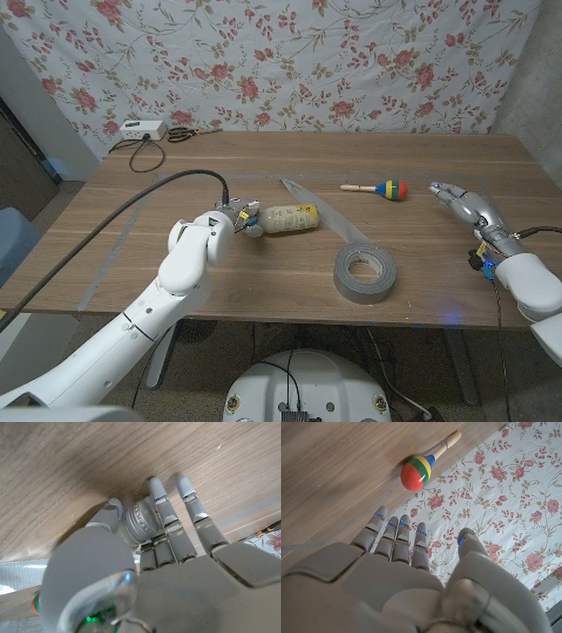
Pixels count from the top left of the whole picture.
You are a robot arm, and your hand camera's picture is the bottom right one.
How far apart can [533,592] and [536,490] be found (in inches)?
18.67

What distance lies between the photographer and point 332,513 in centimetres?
23.7

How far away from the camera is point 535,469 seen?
722 millimetres

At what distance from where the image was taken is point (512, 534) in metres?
0.701

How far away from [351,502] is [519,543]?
30.94 inches

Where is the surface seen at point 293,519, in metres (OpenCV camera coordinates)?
(-0.187, -0.011, 0.172)

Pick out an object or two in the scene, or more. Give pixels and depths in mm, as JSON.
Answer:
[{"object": "maraca", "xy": [415, 474], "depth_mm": 255}]

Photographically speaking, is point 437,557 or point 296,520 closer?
point 296,520

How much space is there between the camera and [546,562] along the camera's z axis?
704 millimetres

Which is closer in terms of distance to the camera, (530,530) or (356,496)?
(356,496)

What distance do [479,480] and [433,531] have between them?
0.324m

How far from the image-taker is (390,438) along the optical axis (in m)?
0.180

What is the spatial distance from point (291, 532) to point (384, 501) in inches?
9.30

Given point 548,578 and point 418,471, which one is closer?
point 418,471

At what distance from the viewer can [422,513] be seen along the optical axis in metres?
0.654

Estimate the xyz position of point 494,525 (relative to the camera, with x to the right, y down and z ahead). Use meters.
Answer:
(0.359, -0.008, 0.693)

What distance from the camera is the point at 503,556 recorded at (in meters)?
0.694

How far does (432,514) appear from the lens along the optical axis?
660 mm
